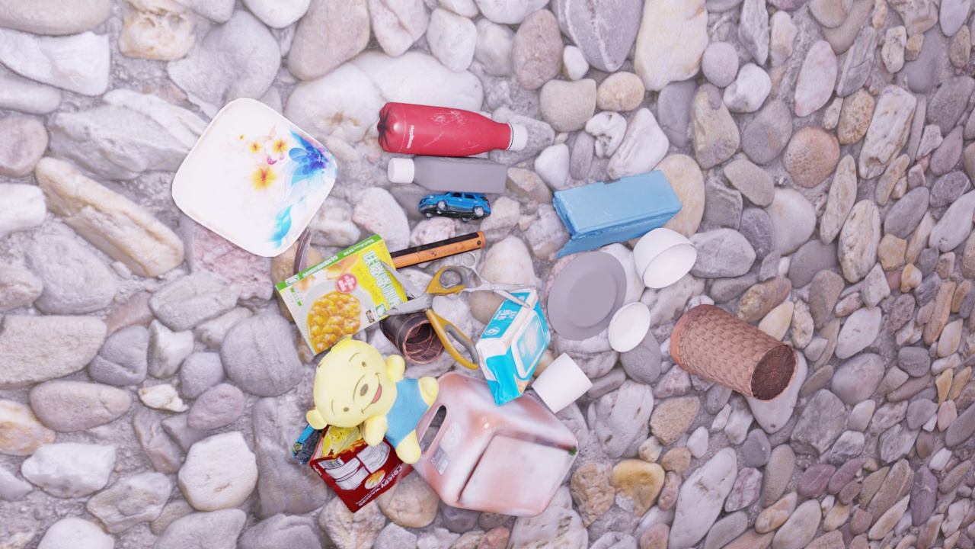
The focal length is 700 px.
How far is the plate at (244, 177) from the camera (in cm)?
98.8
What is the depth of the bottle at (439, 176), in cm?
107.4
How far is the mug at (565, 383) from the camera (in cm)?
131.5
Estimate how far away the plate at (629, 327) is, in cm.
135.9
